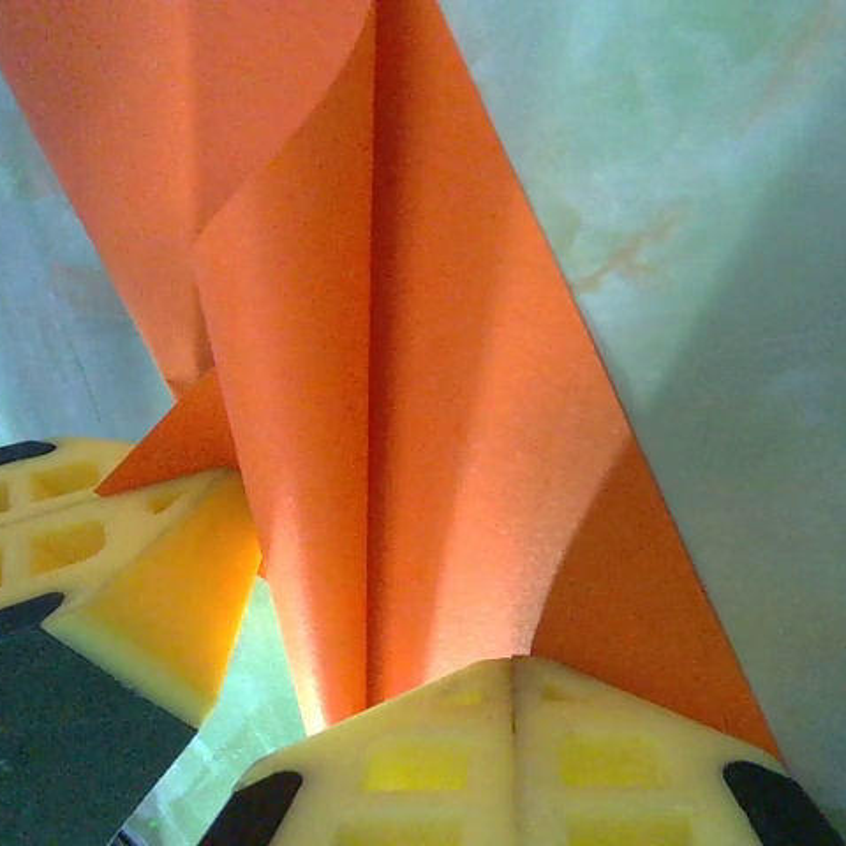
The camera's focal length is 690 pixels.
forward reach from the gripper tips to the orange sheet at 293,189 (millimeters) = 13
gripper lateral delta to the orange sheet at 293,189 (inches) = left by 1
